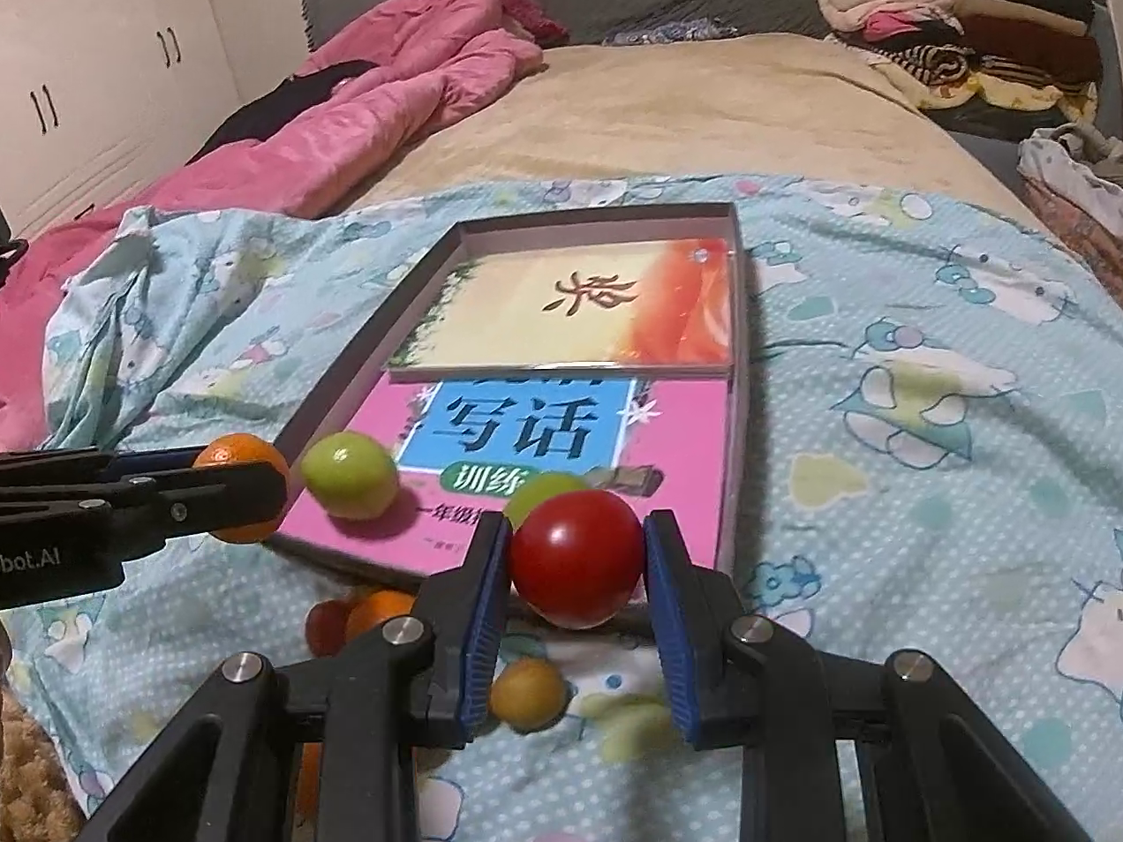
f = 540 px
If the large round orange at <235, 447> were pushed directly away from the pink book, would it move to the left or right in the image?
left
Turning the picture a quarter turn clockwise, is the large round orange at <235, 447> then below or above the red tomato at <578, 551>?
above
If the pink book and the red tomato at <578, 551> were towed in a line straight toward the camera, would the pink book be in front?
no
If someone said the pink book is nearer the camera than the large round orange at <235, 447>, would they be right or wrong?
wrong
